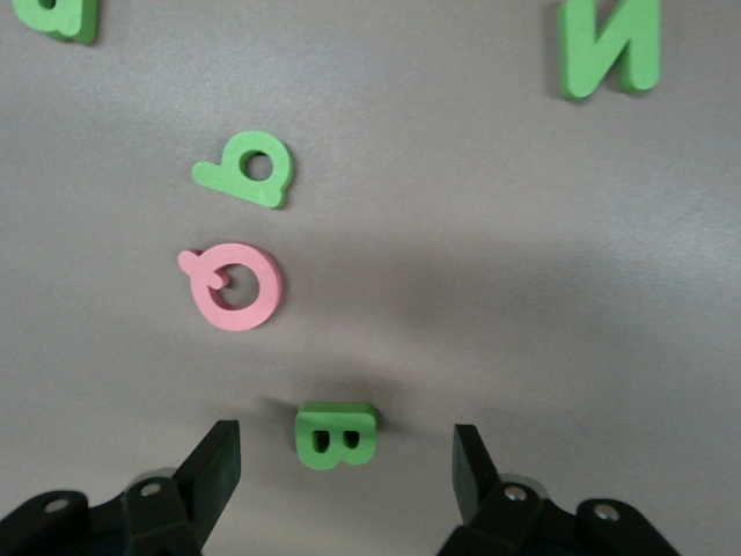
To point right at the green letter at pixel (629,37), I need to shift 94 millimetres right and 144 millimetres up.
The z-distance from the camera to the green letter at pixel (629,37) is 145 millimetres.
